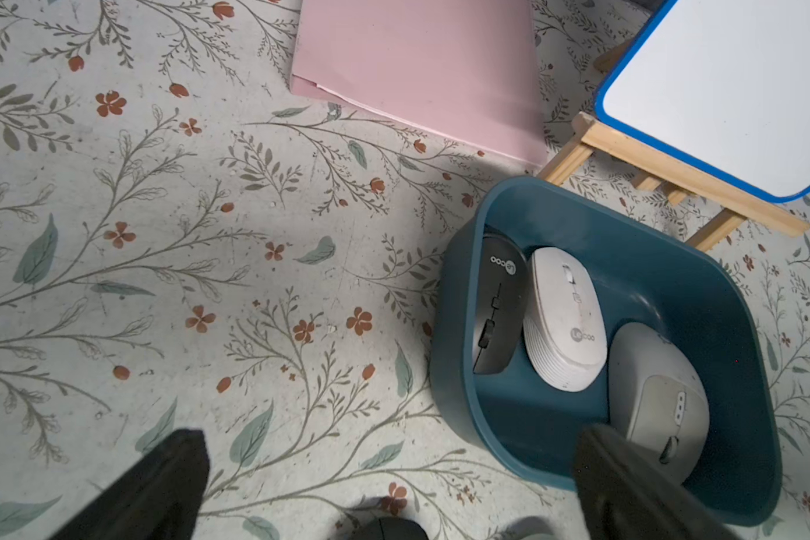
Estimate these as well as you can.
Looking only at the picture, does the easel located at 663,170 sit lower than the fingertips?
No.
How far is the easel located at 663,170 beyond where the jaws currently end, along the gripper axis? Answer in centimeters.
Looks like 20.5 centimeters.
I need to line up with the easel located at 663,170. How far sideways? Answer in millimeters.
Estimate: 201 millimeters to the right.
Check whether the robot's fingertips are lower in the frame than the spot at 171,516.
No.
